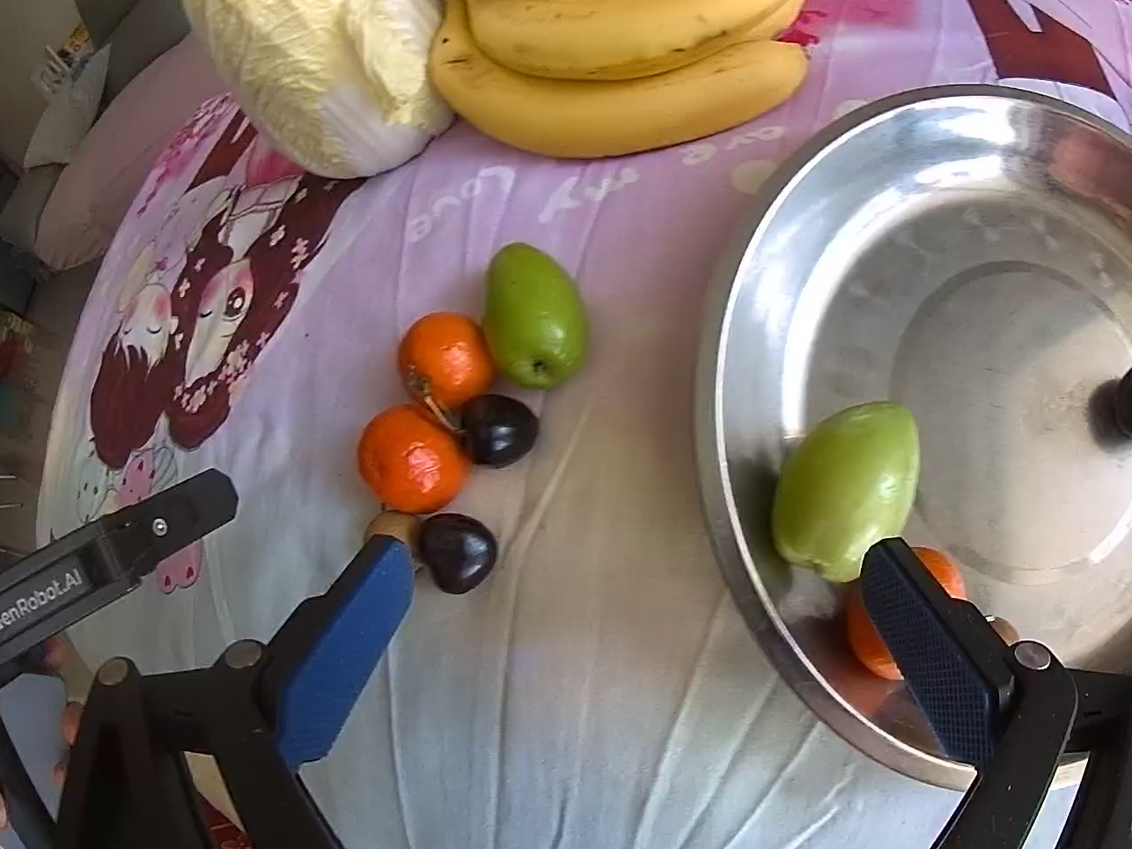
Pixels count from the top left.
With pixel x growing to the right, is the x of the dark cherry near <497, 425> minus the x of the green mango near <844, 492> positive or negative?
negative
Would moving the dark cherry near <497, 425> a bit to the right, as the camera sees it, bring it sideways closer to the green mango?
yes
Between saying the steel bowl near <976, 258> is on the photo's right and saying it is on the photo's left, which is the mistake, the second or the first?
the second
